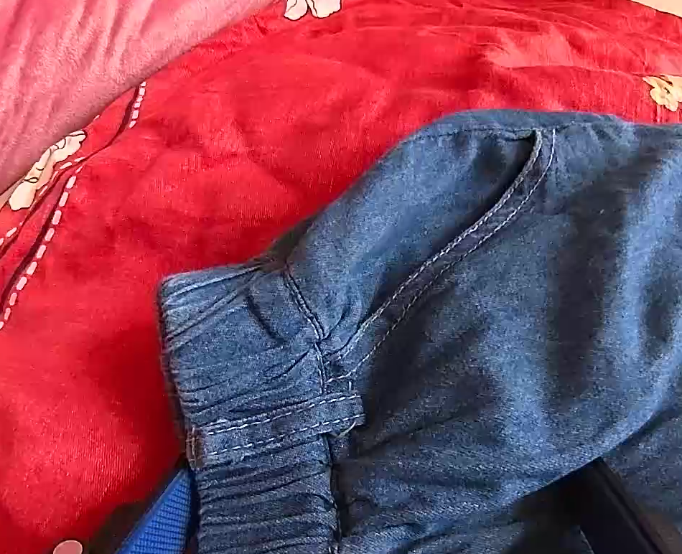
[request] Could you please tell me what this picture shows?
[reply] A blue denim-like garment with a gathered waistband lies on red floral fabric, with a pink cloth in the upper left corner and parts of a gripper at the bottom.
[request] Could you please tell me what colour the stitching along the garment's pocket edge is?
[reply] The stitching is a pale, whitish colour.
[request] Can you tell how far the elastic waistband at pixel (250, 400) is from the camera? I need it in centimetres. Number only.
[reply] 9.1
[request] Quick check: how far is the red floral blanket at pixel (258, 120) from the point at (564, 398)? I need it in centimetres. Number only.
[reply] 16.3
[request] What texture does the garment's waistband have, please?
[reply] Gathered and wrinkled
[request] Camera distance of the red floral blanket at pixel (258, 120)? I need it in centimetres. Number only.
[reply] 18.6
